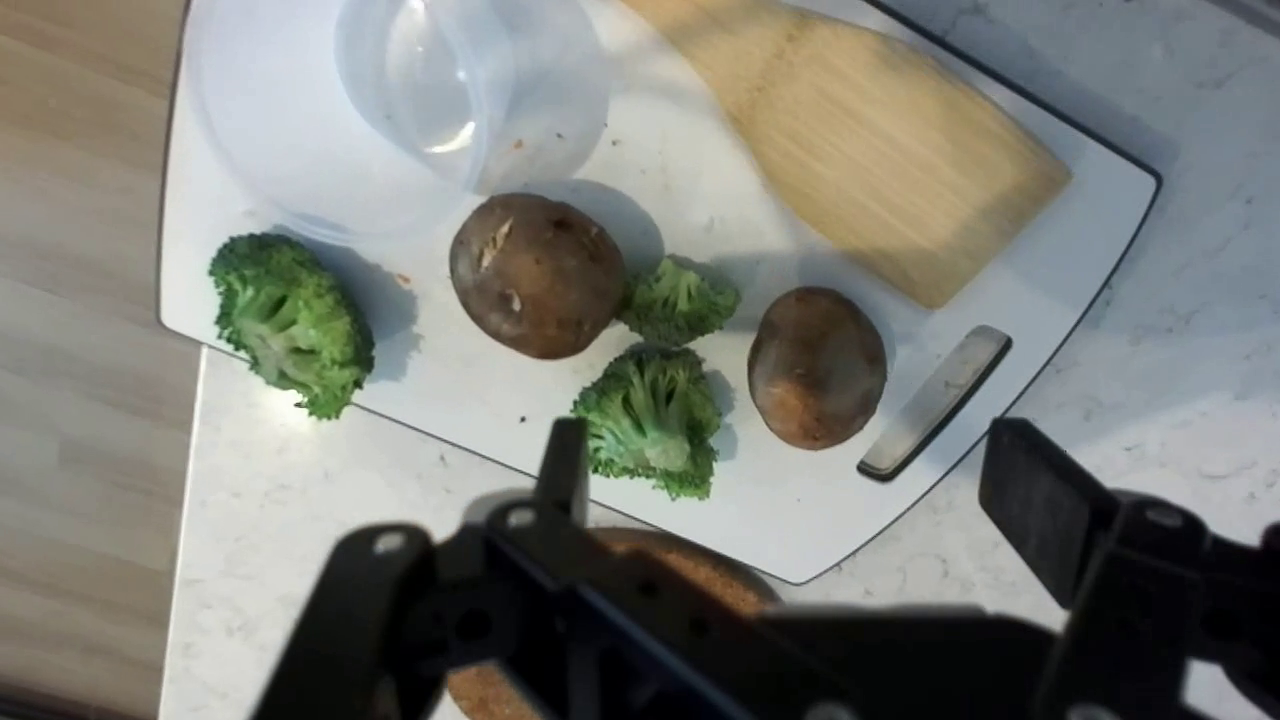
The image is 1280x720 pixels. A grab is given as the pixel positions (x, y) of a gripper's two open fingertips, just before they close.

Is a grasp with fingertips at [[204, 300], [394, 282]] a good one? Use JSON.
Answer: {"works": true}

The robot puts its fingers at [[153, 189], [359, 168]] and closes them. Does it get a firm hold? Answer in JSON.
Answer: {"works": false, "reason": "misses"}

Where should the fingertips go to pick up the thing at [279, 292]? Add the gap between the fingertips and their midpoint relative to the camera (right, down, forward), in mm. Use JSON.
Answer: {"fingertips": [[184, 248], [414, 363]], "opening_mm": 82, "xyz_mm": [-118, -19, 254]}

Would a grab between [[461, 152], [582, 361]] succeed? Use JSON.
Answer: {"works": true}

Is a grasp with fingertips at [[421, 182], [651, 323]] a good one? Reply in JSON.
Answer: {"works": true}

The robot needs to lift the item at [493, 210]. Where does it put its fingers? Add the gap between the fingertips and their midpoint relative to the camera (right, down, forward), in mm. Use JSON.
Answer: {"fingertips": [[425, 220], [651, 294]], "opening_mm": 74, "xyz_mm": [-33, -33, 234]}

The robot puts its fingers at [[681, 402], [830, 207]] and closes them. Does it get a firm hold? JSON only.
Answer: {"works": false, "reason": "slips"}

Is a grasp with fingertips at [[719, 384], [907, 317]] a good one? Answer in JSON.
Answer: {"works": true}

